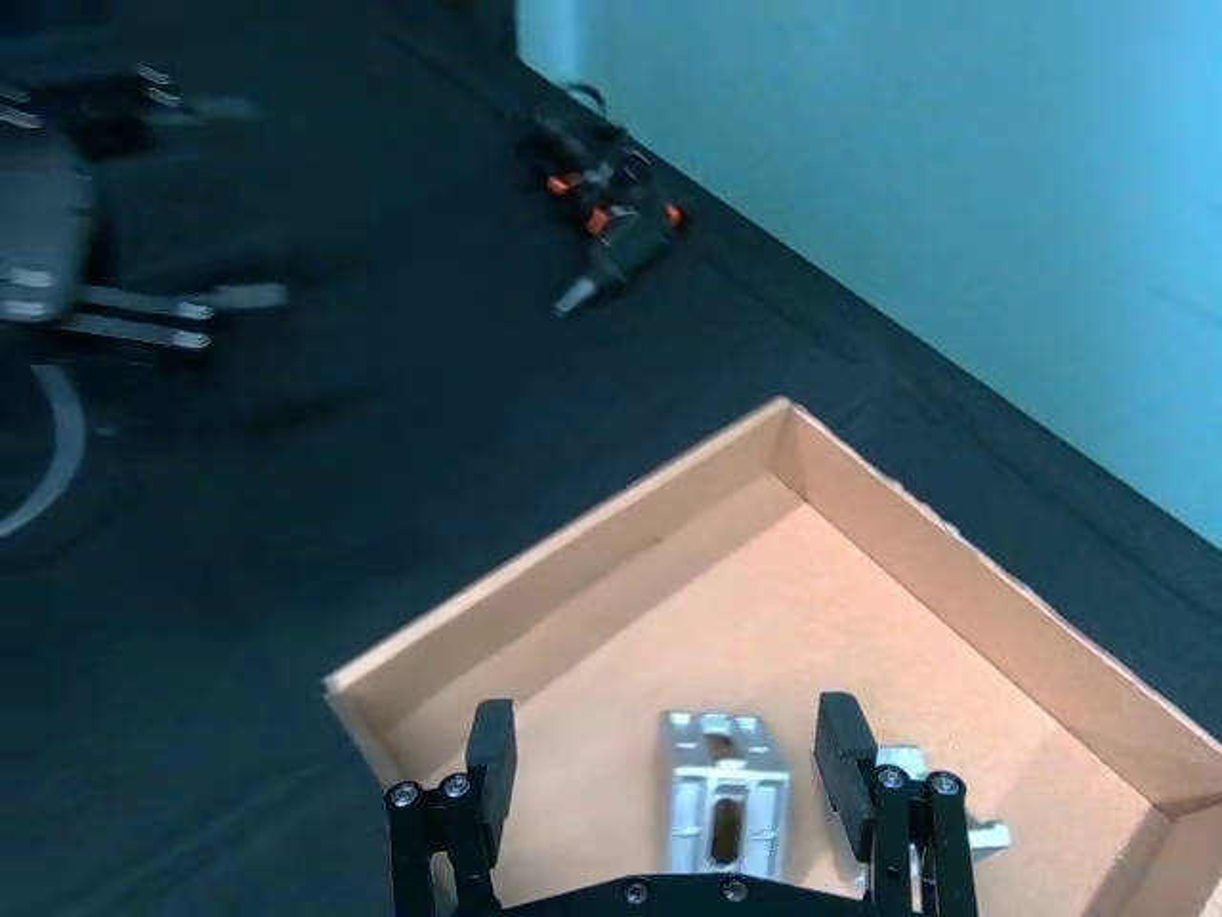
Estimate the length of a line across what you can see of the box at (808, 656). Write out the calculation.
Physical size ≈ 23.7 cm
Edge pixels: (375, 647), (1118, 663)
Size in the image = √((1118 - 375)² + (663 - 647)²) = 743 px
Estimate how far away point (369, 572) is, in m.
0.28
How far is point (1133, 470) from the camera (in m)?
0.61
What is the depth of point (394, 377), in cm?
34.7
